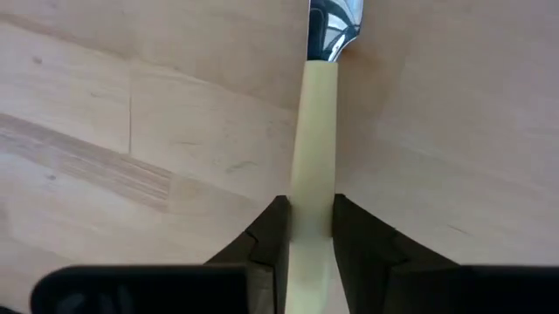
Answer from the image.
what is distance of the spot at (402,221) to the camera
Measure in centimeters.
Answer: About 12.1 cm.
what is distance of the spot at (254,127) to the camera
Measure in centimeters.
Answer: About 11.3 cm.
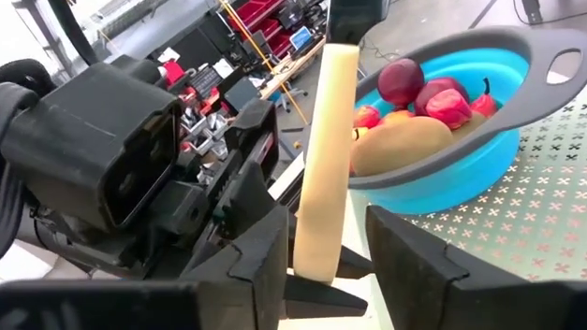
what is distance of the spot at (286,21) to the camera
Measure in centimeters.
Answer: About 453.4 cm.
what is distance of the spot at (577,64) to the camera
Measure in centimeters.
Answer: About 17.6 cm.
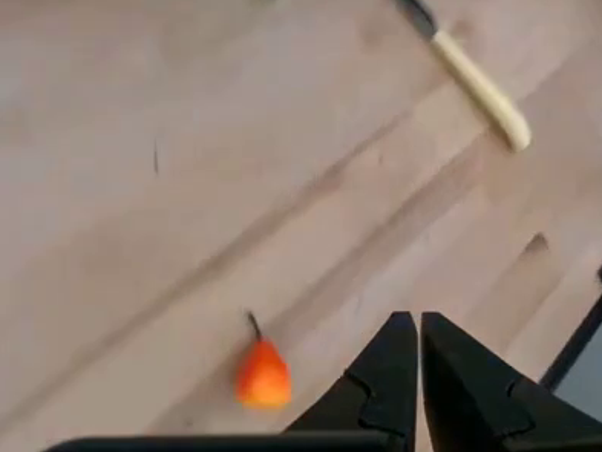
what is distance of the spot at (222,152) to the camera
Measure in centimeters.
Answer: About 27.8 cm.
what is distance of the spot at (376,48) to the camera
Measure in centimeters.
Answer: About 32.4 cm.
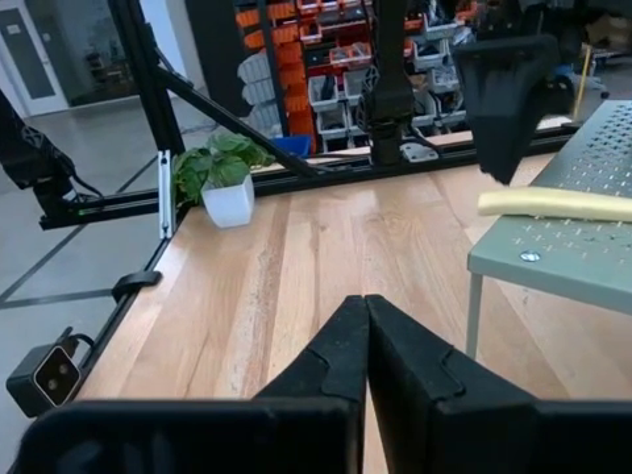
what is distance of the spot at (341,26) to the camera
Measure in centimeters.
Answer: About 227.3 cm.
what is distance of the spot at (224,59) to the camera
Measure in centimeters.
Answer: About 361.6 cm.
